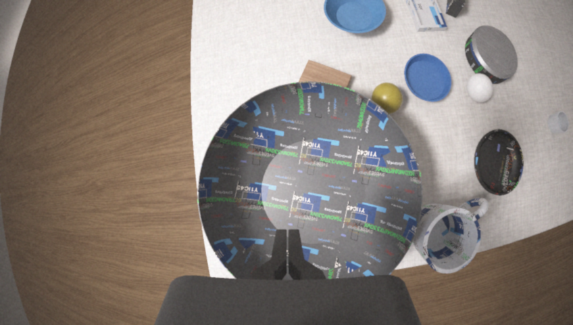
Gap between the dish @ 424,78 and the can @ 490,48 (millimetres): 46 millimeters
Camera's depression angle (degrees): 78°
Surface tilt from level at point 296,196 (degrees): 0°
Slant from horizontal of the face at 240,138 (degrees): 61°
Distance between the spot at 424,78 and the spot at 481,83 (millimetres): 82 millimeters
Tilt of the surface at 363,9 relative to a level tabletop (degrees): 1°
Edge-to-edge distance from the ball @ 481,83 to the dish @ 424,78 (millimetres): 24 millimeters
